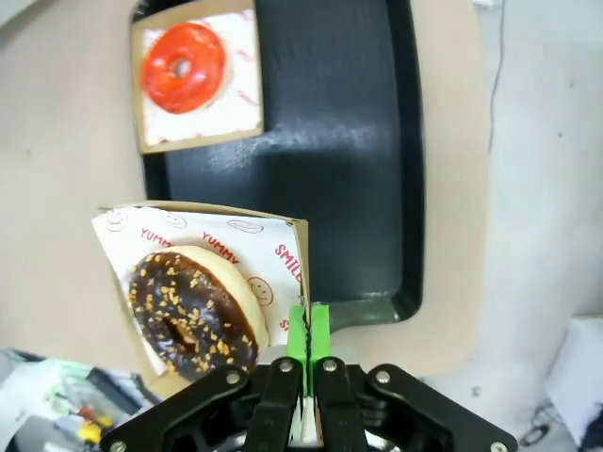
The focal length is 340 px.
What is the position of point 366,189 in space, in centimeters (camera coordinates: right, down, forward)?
(6.5, -4.5, 34.4)

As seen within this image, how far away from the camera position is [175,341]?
159 mm

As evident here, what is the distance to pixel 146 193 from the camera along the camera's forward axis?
13.38 inches

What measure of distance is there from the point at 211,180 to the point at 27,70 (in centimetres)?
34.3

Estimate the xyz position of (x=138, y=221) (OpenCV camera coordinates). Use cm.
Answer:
(-8.2, -0.6, 15.8)

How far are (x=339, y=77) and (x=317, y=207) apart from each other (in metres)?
0.14

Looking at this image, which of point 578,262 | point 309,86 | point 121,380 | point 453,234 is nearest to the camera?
point 309,86

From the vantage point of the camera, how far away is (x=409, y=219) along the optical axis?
344 mm

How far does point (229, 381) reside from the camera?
9.3cm

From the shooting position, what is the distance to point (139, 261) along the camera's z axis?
0.16 metres

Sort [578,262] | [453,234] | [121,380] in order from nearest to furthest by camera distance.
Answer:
1. [453,234]
2. [121,380]
3. [578,262]

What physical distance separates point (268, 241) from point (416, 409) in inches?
3.73

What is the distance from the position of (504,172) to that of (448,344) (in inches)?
41.28

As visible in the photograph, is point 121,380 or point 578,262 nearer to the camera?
point 121,380

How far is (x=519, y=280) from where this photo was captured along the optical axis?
1.29 m

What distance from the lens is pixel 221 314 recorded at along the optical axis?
141 millimetres

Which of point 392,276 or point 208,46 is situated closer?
point 208,46

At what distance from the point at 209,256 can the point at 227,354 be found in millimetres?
46

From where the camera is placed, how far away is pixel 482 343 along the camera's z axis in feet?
4.59

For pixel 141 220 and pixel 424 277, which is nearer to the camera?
pixel 141 220

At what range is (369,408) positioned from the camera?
0.09m

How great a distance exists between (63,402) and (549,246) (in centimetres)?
186.3

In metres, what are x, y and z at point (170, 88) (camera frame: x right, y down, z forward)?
(-0.128, -0.141, 0.293)
